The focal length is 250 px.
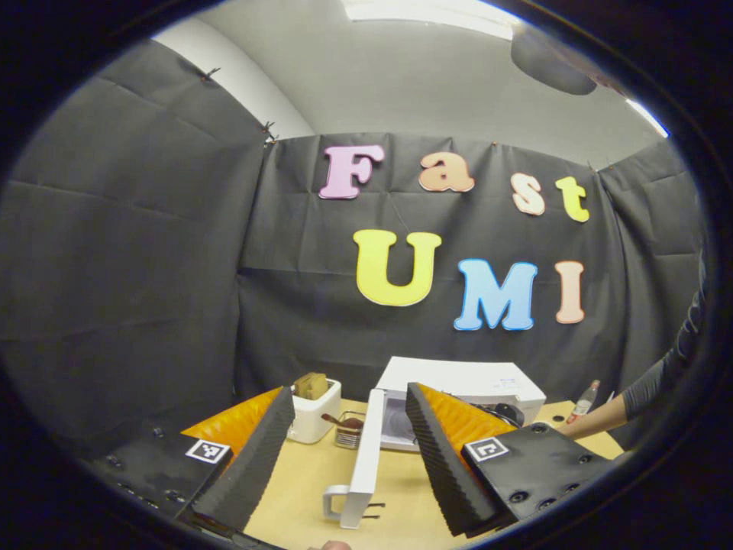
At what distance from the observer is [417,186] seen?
104.9 centimetres

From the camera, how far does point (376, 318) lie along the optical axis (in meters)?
0.936

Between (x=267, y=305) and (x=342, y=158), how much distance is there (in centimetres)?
90.4

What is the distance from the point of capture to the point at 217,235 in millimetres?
855

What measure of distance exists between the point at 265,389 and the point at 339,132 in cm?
329.1

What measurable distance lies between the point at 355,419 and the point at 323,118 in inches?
132.69

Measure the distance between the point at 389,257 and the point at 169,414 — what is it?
1.136 metres

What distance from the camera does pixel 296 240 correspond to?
1032 millimetres

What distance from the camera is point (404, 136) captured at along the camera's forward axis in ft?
3.726

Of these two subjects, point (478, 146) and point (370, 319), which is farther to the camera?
point (478, 146)

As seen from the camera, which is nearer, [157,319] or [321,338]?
[157,319]

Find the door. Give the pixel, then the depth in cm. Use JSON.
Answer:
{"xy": [366, 450], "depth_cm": 29.2}

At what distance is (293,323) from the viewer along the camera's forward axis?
946 millimetres

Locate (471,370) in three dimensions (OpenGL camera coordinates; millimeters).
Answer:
(326, -327, -647)

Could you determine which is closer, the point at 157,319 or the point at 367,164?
the point at 157,319

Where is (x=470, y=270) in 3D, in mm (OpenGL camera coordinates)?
(432, 24, -946)

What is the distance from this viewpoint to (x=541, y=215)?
943 millimetres

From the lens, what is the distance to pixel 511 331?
0.880 m

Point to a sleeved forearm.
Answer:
(631, 393)
